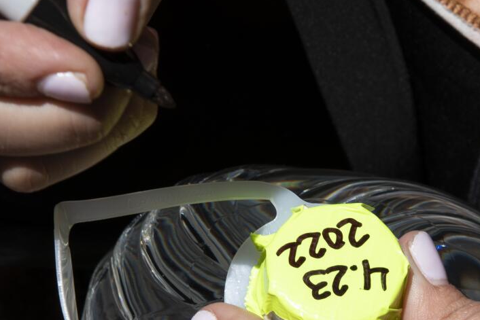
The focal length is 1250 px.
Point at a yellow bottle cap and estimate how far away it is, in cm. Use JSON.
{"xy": [332, 273], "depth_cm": 33.0}
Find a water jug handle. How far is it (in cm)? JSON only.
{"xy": [231, 288], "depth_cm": 35.1}
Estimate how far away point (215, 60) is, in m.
0.41
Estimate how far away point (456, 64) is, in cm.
39.8
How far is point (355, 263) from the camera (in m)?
0.33
